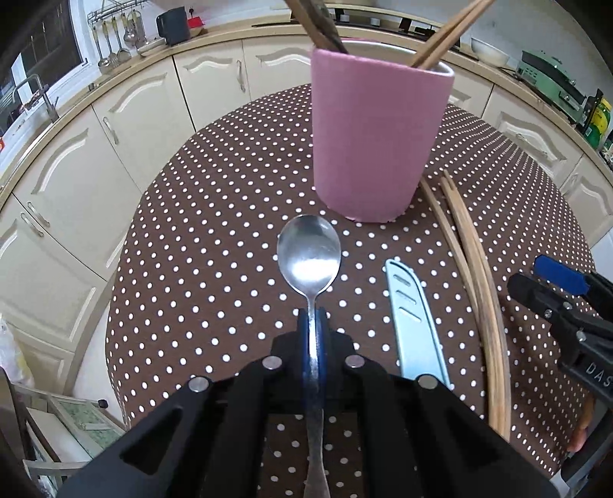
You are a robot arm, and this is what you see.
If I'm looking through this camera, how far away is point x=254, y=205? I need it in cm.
17.2
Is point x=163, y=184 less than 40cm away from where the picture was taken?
yes
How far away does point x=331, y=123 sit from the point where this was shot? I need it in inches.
4.3
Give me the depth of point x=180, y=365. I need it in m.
0.116
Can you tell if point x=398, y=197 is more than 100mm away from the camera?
yes
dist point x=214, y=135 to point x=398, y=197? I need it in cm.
21.4
